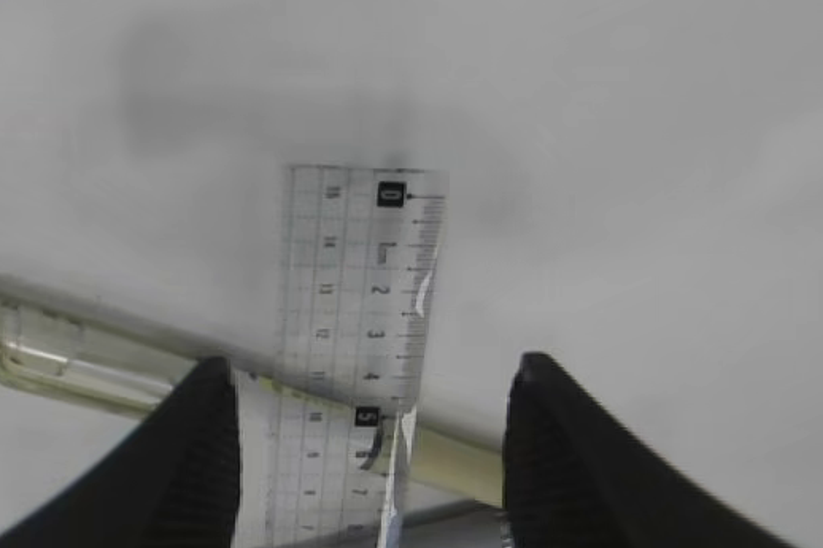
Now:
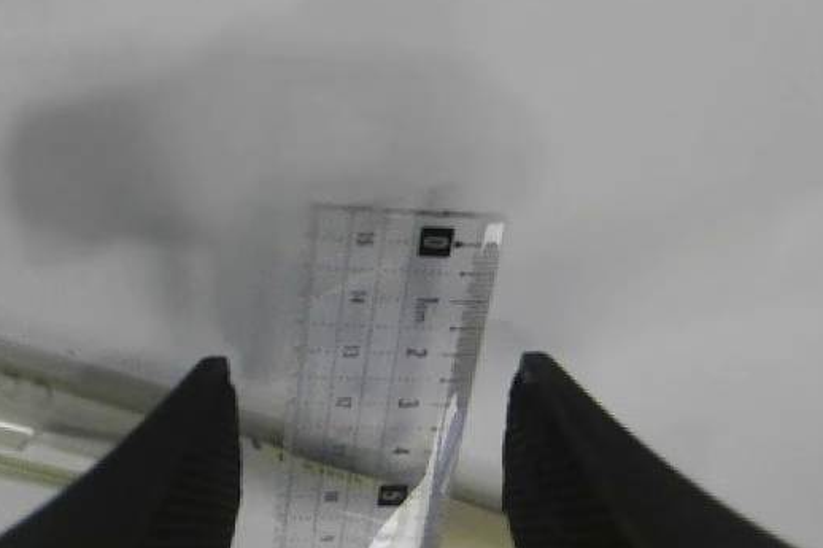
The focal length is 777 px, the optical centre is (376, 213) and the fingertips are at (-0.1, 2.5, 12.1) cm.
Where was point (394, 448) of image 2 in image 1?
[366, 374]
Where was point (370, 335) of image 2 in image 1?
[341, 275]
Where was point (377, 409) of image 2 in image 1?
[350, 339]
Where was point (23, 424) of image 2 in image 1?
[59, 354]
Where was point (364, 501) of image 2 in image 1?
[343, 421]
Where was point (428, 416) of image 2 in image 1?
[393, 346]
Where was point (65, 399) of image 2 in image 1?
[95, 335]
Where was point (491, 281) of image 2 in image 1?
[439, 228]
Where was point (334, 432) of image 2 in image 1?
[315, 360]
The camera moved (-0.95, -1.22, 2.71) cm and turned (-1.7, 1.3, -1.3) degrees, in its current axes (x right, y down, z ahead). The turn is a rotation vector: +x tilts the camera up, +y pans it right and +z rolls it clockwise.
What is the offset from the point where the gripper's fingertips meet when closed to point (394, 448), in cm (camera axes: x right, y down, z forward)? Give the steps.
In image 1: (366, 374)
Lens distortion: small
With the camera's turn undone = (366, 374) rotated by (1.7, -1.3, 1.3) degrees = (345, 350)
Parallax in y = 350 - 448 = -98 px
Pixels from centre = 350 - 213 = 137 px
Depth = (focal length * move down - pixels from centre * move ahead) / parallax = (777 * (-1.22) - 137 * 2.71) / (-98) = (-947.94 - 371.27) / (-98) = -1319.21 / (-98) = 13.5 cm
Right of the camera = (x - centre x) * depth / focal length = (394 - 376) * 13.5 / 777 = 0.3 cm
Down from the camera = (y - centre y) * depth / focal length = (448 - 213) * 13.5 / 777 = 4.1 cm
Offset = (right, down, depth) - fingertips = (0.3, 4.1, 13.5) - (-0.1, 2.5, 12.1) = (0.4, 1.6, 1.4) cm
Is that point where the fingertips would close? no
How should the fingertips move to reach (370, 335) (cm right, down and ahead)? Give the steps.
In image 1: (341, 275)
Lens distortion: small
With the camera's turn undone = (341, 275) rotated by (1.7, -1.3, 1.3) degrees = (322, 251)
Parallax in y = 251 - 335 = -84 px
Pixels from centre = 251 - 213 = 38 px
Depth = (focal length * move down - pixels from centre * move ahead) / parallax = (777 * (-1.22) - 38 * 2.71) / (-84) = (-947.94 - 102.98) / (-84) = -1050.92 / (-84) = 12.5 cm
Right of the camera = (x - centre x) * depth / focal length = (370 - 376) * 12.5 / 777 = -0.1 cm
Down from the camera = (y - centre y) * depth / focal length = (335 - 213) * 12.5 / 777 = 2.0 cm
Offset = (right, down, depth) - fingertips = (-0.1, 2.0, 12.5) - (-0.1, 2.5, 12.1) = (0.0, -0.5, 0.4) cm
Is that point where the fingertips would close? maybe
